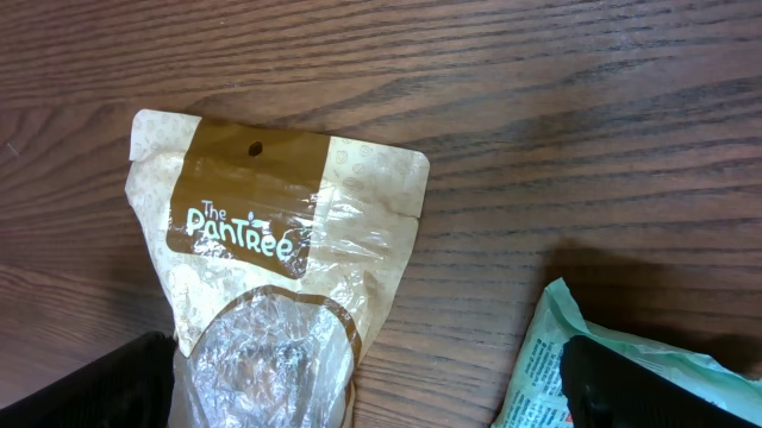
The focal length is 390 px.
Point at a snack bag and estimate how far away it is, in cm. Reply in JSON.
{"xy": [279, 209], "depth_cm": 16.9}
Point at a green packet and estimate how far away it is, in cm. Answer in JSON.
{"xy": [536, 408], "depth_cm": 14.9}
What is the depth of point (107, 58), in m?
0.214
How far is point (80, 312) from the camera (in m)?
0.296
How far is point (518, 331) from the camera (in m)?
0.169
